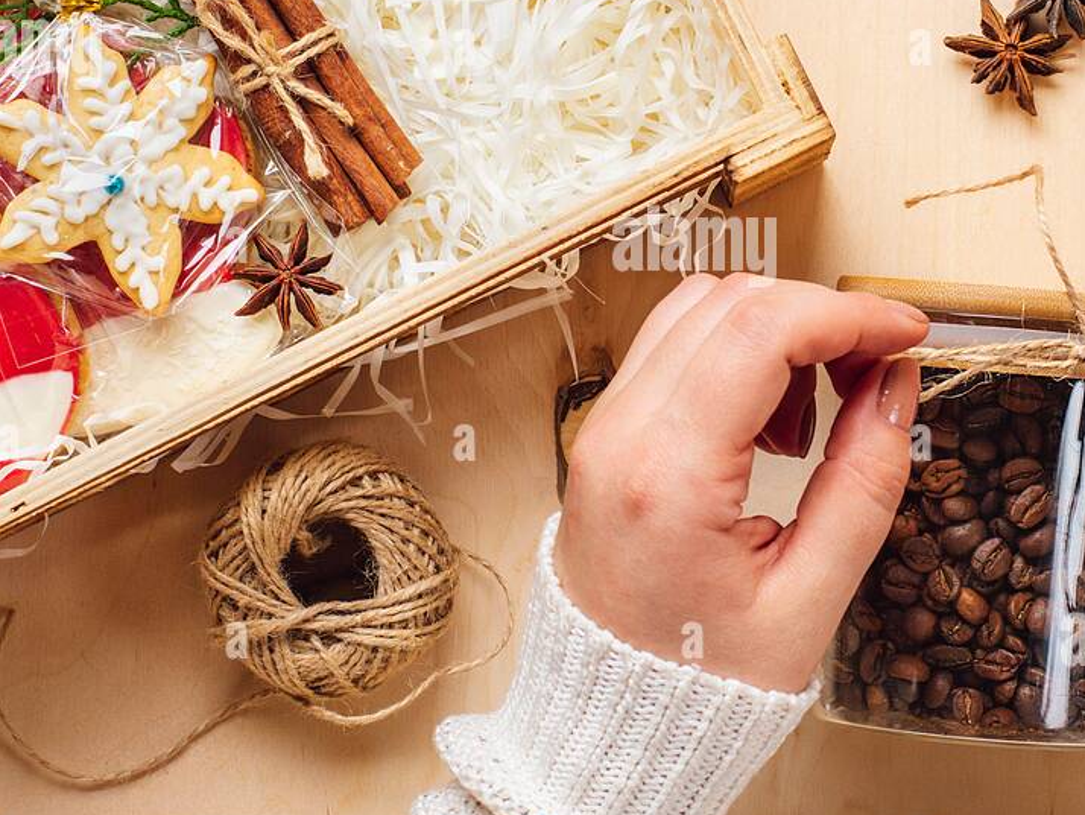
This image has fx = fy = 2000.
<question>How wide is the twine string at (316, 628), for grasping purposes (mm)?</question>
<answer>60</answer>
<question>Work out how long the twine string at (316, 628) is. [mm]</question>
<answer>107</answer>
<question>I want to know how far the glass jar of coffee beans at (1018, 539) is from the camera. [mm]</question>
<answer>414</answer>
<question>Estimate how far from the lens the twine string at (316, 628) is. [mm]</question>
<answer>446</answer>
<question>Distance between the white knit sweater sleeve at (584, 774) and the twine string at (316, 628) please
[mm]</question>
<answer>87</answer>
